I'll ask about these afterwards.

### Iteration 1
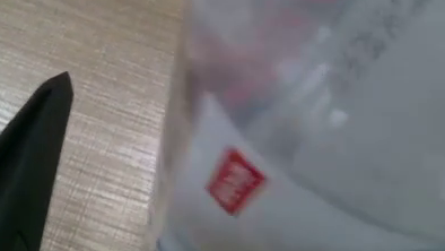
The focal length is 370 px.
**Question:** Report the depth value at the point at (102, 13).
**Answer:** 8.6 inches

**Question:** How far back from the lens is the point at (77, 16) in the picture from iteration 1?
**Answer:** 8.4 inches


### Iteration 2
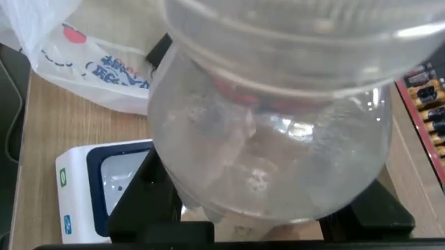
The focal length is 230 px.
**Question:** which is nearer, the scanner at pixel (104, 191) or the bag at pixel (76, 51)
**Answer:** The scanner

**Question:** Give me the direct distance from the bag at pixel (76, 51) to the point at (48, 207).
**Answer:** 7.5 inches


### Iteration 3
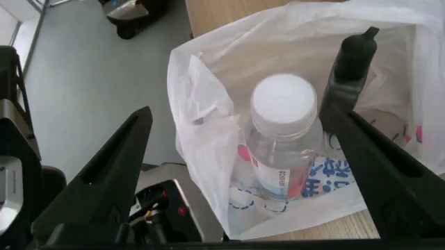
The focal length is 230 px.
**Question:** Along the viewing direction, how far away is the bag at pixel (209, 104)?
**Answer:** 10.9 inches

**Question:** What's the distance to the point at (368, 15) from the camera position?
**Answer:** 9.1 inches

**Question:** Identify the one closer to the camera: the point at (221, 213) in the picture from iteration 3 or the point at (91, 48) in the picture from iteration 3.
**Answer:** The point at (221, 213) in the picture from iteration 3

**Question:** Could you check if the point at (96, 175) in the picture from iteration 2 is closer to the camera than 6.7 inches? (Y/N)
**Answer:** N

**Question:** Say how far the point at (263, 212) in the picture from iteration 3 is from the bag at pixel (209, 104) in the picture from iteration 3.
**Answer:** 5.4 inches

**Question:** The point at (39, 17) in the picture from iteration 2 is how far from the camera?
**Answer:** 8.3 inches

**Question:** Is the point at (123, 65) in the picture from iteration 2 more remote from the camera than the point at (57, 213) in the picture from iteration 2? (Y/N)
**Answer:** Y

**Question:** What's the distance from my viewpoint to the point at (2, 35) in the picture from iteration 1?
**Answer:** 7.8 inches

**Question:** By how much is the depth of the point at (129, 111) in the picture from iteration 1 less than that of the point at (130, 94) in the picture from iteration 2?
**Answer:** 2.2 inches

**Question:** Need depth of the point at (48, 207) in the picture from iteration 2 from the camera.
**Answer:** 9.2 inches

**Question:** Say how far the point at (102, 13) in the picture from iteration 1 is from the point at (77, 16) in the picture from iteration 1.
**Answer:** 0.6 inches

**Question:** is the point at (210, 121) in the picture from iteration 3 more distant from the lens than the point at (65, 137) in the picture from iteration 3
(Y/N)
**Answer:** N

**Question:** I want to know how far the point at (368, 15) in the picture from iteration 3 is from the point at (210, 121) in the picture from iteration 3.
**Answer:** 7.9 inches

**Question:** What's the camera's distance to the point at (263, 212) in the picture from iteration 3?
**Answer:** 9.4 inches

